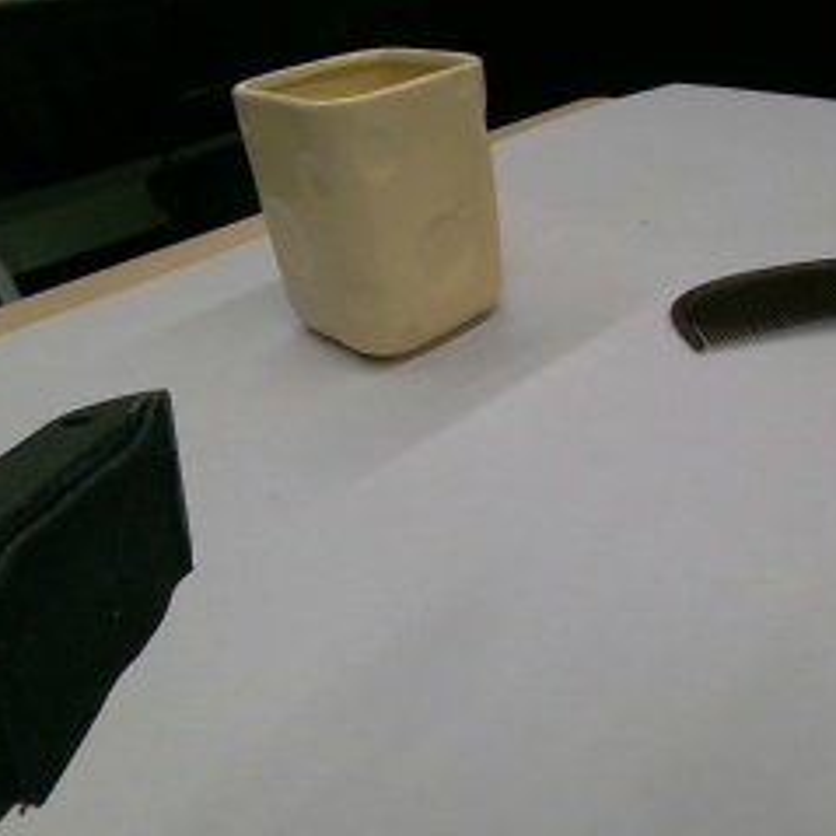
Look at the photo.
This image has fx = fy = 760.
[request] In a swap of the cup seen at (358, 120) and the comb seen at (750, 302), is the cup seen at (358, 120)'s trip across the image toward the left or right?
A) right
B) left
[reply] A
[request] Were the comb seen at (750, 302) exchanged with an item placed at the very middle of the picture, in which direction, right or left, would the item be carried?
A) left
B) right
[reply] B
